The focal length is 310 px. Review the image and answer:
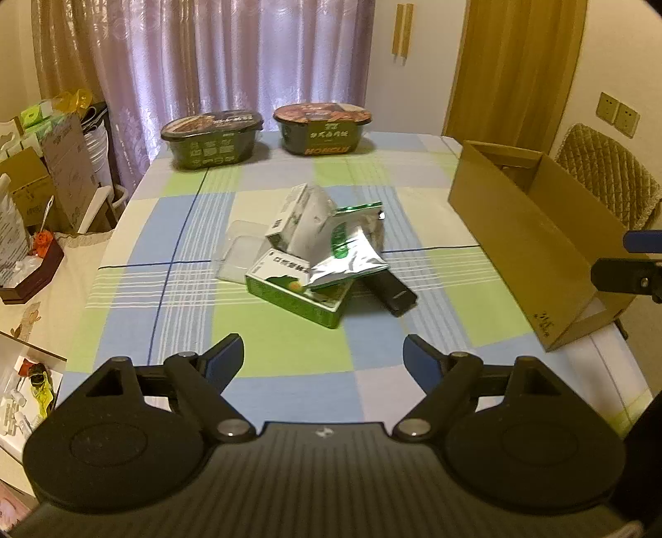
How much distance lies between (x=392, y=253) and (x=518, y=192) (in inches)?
7.87

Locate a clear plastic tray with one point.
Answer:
(240, 252)

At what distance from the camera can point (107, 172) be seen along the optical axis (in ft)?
4.10

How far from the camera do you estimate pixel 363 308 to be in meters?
0.36

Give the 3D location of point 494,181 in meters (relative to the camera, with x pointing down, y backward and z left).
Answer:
(-0.120, -0.392, -0.248)

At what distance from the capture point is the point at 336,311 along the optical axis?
0.32 metres

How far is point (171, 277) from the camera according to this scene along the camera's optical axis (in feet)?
1.22

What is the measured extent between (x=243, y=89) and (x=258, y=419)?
5.018 ft

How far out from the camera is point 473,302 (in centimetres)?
37.2

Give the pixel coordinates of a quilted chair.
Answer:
(608, 182)

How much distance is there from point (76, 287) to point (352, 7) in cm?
158.7

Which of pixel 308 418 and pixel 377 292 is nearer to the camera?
pixel 308 418

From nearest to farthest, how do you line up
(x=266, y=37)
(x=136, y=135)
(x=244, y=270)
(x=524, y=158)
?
(x=244, y=270) → (x=524, y=158) → (x=266, y=37) → (x=136, y=135)

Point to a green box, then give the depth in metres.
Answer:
(298,291), 0.331 metres

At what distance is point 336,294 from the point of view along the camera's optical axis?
33.2cm

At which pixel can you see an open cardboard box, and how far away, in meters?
(533, 240), 0.327 meters

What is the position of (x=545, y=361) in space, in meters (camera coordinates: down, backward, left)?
(0.124, -0.302, -0.279)

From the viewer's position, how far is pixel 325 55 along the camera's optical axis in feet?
4.19

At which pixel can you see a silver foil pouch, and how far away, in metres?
(349, 258), 0.314 metres

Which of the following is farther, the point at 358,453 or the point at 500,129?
the point at 500,129

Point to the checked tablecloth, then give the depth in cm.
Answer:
(289, 360), 30.4 cm

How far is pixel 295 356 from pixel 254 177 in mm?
373

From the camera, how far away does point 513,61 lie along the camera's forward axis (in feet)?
2.07
